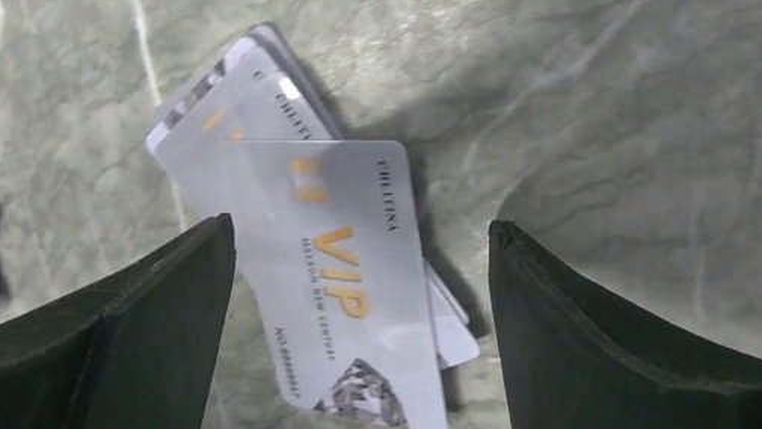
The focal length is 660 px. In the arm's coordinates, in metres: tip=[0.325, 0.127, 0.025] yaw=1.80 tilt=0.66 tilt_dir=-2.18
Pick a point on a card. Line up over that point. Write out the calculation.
Card: at (329, 228)
Going straight down, the gripper lands at: (381, 210)
Error right in the picture ≈ -0.014 m
Error up in the picture ≈ -0.008 m
Picture right, in the arm's axes = (cos(yaw), sin(yaw)) = (cos(1.80), sin(1.80)) = (-0.227, 0.974)
Picture up, in the arm's axes = (-sin(yaw), cos(yaw)) = (-0.974, -0.227)
Move = error right * picture right + error up * picture up = -0.014 * (-0.227, 0.974) + (-0.008) * (-0.974, -0.227) = (0.011, -0.012) m
Target = tip + move = (0.325, 0.127) + (0.011, -0.012) = (0.336, 0.115) m
Distance to move = sqrt(0.011^2 + (-0.012)^2) = 0.016 m
Lined up already (within 0.02 m)? 0.016 < 0.02, so yes
